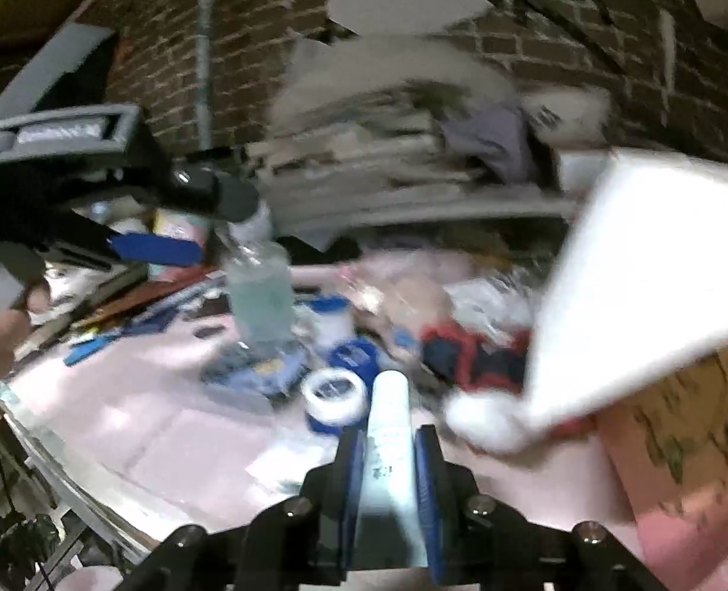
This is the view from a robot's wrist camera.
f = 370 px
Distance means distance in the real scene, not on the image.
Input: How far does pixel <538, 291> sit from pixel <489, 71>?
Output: 35.1 cm.
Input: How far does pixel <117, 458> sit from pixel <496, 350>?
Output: 21.5 cm.
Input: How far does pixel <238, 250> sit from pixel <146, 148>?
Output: 15.1 cm.
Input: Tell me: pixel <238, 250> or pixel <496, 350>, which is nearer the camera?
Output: Pixel <496, 350>.
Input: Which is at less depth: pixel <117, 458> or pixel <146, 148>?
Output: Pixel <146, 148>.
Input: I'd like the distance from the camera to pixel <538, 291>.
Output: 30.6 cm.
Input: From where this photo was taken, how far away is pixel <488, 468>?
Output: 14.6 cm.
